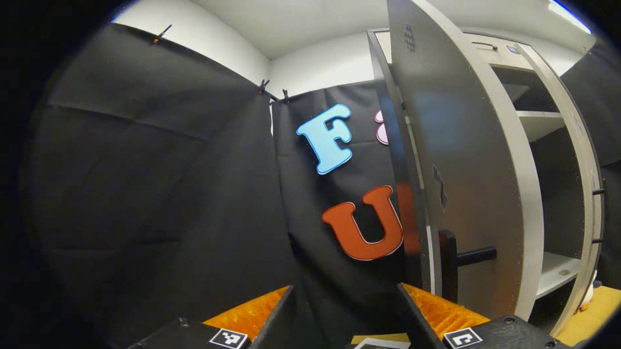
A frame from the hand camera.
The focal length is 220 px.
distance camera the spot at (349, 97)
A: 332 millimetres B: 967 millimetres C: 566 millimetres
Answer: B
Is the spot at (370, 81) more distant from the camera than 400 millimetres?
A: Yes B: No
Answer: A
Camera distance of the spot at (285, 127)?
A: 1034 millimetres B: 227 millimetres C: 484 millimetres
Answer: A
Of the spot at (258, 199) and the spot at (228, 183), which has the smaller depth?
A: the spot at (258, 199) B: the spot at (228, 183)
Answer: B
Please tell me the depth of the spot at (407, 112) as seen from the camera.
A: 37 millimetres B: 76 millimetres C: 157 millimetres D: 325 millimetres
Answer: D
